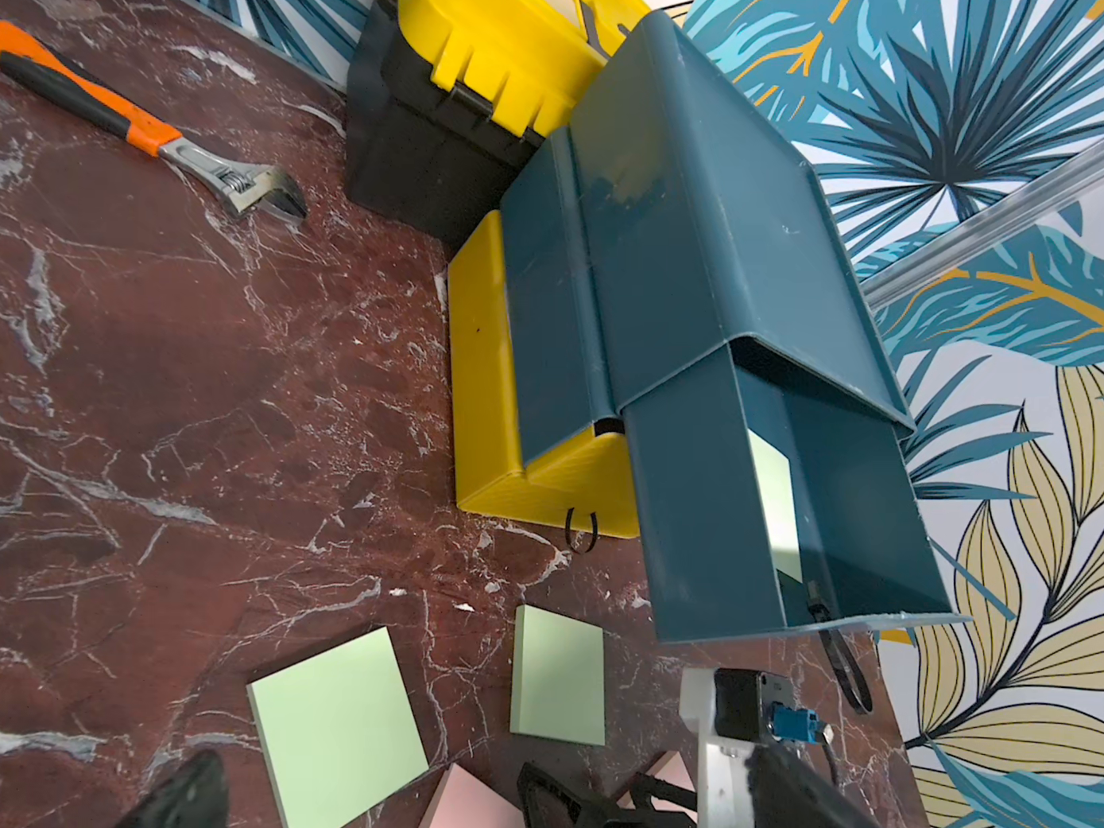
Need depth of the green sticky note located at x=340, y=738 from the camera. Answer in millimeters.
About 280 millimeters
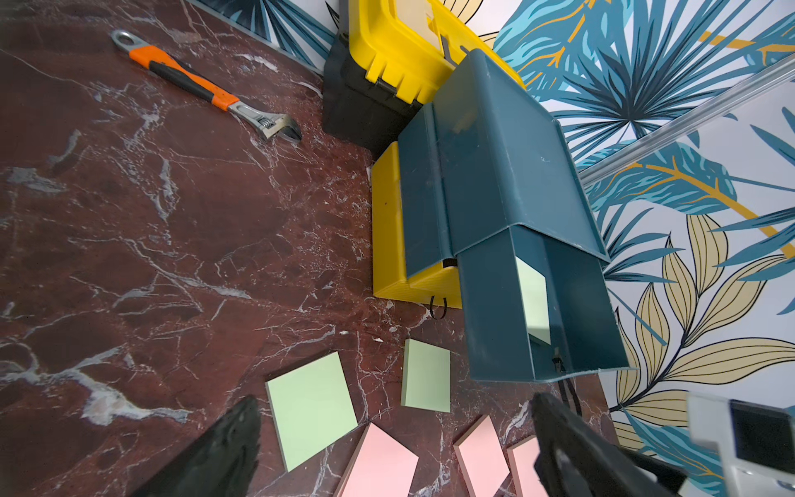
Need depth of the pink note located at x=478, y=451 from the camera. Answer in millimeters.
About 386 millimeters
